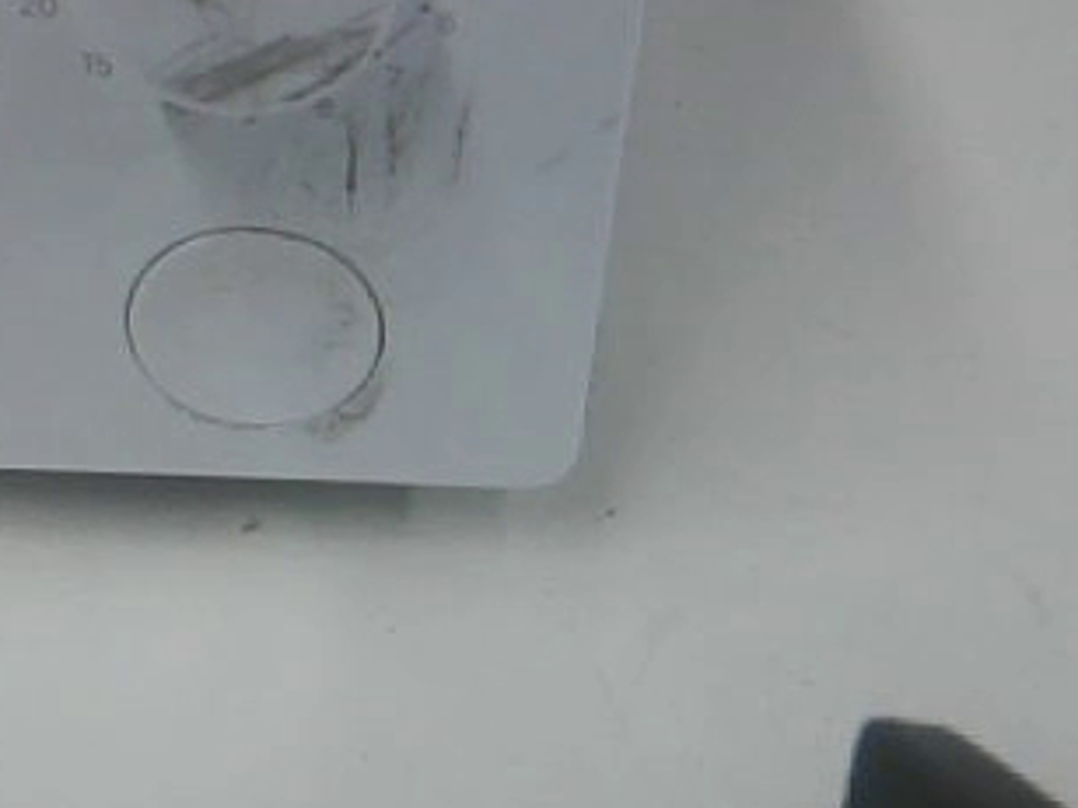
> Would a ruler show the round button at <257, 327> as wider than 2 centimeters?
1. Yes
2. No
1.
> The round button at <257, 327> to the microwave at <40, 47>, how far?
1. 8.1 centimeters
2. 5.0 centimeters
2.
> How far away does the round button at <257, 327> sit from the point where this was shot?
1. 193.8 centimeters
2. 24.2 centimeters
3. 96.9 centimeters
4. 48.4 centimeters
2.
